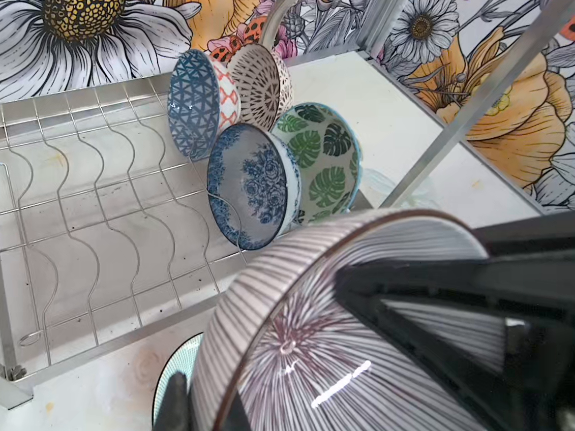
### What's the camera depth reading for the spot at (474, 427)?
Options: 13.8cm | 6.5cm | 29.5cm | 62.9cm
13.8cm

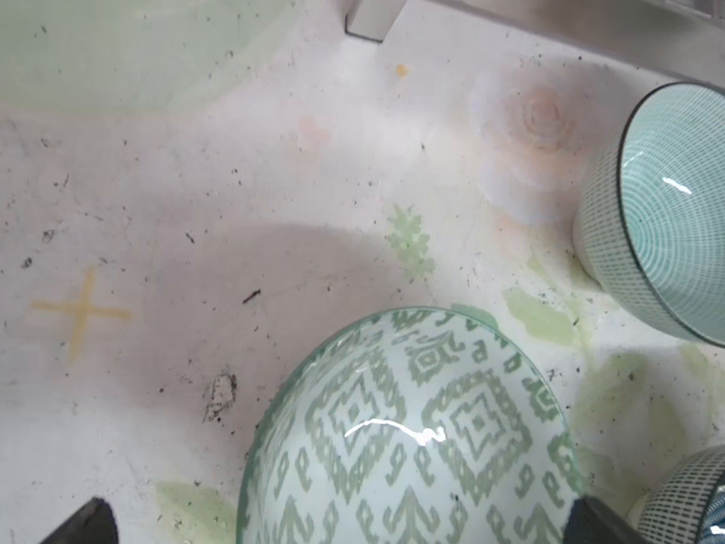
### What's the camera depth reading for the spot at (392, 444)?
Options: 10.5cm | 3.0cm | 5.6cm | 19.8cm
19.8cm

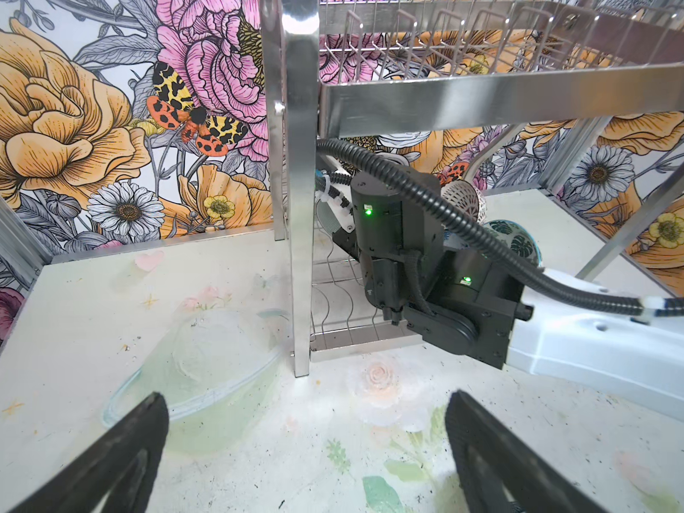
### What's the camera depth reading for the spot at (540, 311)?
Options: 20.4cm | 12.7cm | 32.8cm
20.4cm

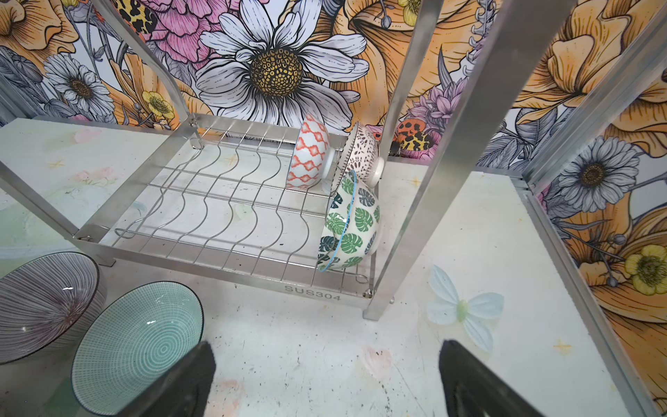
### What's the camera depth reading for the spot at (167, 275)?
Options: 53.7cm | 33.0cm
33.0cm

